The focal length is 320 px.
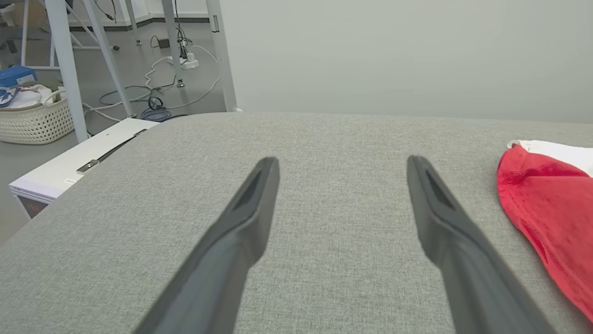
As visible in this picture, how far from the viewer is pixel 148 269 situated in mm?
260

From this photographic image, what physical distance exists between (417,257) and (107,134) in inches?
34.43

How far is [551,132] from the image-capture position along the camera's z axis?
384 mm

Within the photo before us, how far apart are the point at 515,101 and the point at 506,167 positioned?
0.463 metres

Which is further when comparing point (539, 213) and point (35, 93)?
point (35, 93)

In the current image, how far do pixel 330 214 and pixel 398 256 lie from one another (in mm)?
69

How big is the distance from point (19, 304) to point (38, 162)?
1.077 metres

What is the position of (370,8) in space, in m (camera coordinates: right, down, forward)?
(0.142, -0.306, 0.589)

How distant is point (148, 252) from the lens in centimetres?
27.5

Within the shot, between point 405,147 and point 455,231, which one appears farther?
point 405,147

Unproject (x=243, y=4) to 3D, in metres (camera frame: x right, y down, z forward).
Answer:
(-0.107, -0.329, 0.638)

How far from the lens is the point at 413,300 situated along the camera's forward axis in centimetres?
21.6

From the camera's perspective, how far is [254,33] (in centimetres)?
66.9

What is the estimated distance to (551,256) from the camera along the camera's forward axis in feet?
0.711

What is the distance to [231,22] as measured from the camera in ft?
2.180

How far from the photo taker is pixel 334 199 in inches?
11.83

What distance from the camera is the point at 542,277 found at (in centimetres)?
21.5

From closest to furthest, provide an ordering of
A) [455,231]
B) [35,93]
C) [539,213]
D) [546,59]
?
[455,231] → [539,213] → [546,59] → [35,93]

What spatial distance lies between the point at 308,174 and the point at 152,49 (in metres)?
2.324

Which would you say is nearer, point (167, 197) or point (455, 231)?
point (455, 231)

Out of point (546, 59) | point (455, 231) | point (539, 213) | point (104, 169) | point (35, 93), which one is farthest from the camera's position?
point (35, 93)

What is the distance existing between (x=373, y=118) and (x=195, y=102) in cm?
119.1

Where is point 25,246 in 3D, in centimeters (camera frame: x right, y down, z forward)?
(-24.1, 7.0, 30.6)
